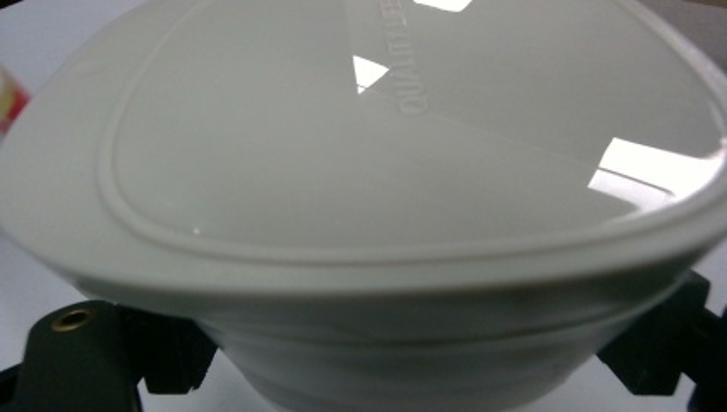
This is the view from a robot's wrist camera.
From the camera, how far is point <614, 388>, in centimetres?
13.9
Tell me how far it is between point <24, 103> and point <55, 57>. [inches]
8.0
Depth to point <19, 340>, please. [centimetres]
16.9
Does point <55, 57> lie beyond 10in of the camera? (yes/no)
Yes
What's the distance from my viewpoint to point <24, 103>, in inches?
7.6
